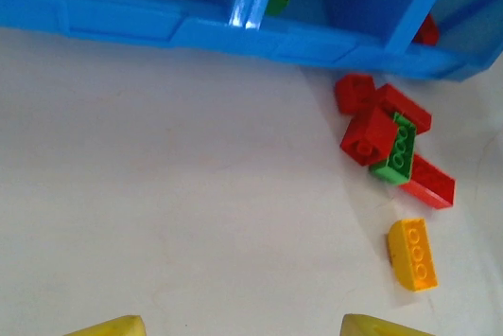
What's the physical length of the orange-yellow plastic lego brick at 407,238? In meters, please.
About 0.064 m
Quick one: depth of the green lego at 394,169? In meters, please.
About 0.351 m
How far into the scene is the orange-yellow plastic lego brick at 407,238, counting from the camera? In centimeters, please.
About 33.4 cm
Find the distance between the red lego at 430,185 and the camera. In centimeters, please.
About 36.2 cm
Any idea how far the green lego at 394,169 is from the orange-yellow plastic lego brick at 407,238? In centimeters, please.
About 6.5 cm
